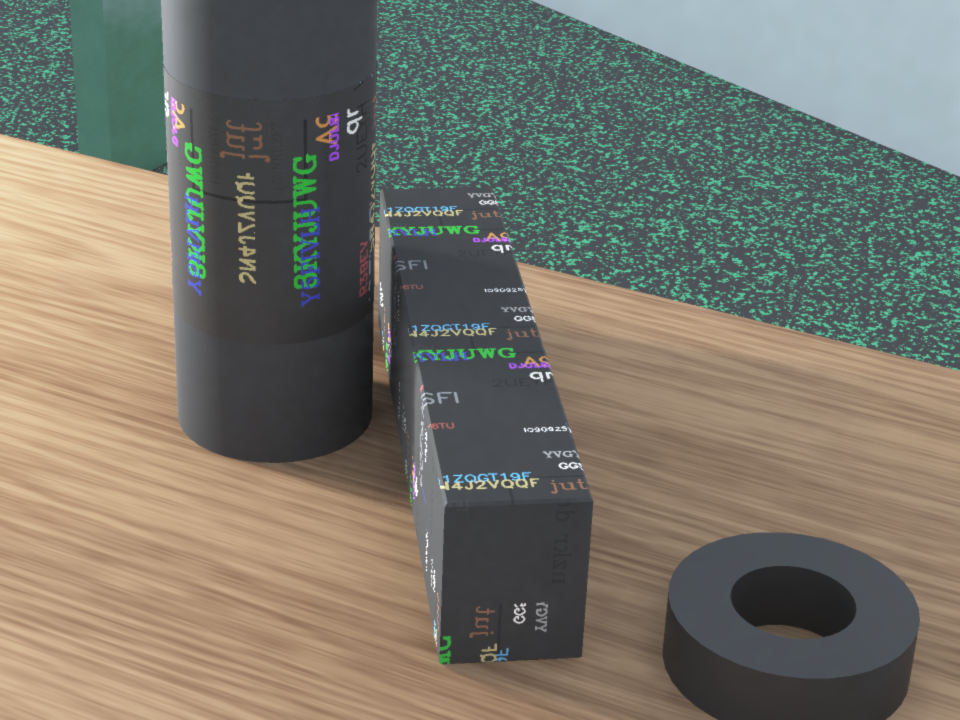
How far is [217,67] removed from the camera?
55.2 cm

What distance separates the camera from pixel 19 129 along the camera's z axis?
4100 millimetres

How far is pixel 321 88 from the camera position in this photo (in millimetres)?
557

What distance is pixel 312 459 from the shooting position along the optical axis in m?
0.61

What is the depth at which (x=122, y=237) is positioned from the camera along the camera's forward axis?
2.430ft

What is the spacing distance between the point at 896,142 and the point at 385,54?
114.8cm

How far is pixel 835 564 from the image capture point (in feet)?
1.77

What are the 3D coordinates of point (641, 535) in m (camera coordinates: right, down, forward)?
(0.046, 0.050, 0.582)

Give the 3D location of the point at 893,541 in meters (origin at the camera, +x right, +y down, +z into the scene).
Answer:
(0.118, 0.052, 0.584)

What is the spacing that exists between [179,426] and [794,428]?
0.19 meters

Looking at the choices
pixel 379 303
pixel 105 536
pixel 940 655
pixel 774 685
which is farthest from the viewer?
pixel 379 303

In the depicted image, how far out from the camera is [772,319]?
3490 millimetres

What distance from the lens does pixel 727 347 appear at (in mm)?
683

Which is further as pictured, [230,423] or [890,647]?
[230,423]

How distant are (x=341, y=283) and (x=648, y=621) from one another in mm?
132

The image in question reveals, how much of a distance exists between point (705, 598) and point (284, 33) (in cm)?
18.5

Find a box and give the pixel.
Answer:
(481, 433)

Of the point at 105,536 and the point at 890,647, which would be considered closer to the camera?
the point at 890,647
